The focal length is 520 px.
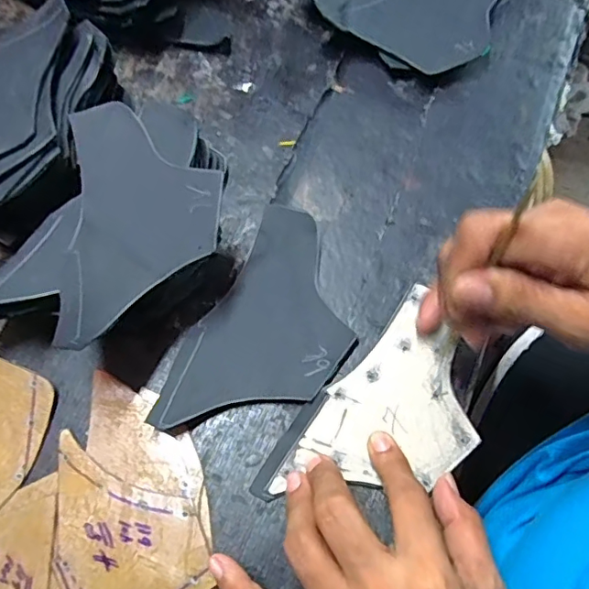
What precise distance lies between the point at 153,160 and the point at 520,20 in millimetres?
287

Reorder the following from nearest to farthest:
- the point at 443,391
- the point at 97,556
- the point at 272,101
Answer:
the point at 97,556, the point at 443,391, the point at 272,101

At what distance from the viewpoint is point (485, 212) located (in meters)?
0.227

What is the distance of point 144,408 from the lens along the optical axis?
0.929 feet

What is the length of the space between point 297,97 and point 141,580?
0.317 m

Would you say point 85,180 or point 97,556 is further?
point 85,180

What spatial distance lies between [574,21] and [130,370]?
1.292 feet

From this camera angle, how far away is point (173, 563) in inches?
9.73

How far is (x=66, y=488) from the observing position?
0.867ft

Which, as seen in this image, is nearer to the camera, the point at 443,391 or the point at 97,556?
the point at 97,556

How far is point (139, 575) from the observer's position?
0.245 meters

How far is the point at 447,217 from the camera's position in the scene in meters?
0.341

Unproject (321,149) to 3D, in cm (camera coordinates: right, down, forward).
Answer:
(1.8, -9.1, 36.1)

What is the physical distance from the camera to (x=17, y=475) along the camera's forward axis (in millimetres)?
268

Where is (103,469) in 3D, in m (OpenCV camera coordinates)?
(-0.103, 0.096, 0.269)

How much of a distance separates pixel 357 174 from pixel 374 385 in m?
0.143

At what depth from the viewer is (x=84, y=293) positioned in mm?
265

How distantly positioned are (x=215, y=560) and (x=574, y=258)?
7.96 inches

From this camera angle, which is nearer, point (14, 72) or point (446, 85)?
point (14, 72)

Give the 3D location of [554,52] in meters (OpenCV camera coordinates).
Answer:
(0.182, -0.164, 0.398)

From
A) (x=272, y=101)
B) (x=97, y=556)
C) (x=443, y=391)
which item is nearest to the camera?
(x=97, y=556)

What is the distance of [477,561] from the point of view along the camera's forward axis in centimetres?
22.8

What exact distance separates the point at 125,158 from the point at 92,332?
0.361 feet
